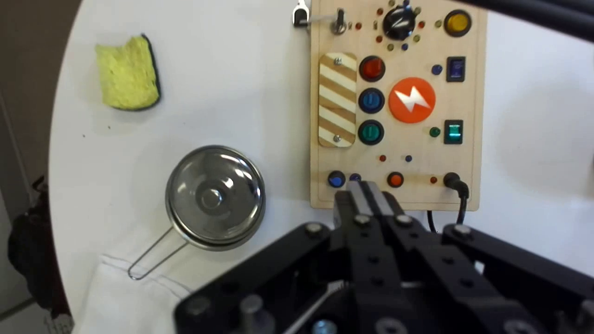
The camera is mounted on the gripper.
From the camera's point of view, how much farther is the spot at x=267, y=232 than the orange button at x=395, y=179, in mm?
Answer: 46
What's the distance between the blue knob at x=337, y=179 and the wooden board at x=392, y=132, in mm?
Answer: 66
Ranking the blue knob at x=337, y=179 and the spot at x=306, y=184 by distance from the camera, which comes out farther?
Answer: spot at x=306, y=184
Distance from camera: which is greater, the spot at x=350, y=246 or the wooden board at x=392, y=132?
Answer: wooden board at x=392, y=132
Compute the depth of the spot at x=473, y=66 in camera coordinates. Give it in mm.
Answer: 292
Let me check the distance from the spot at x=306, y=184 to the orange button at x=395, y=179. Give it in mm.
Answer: 89
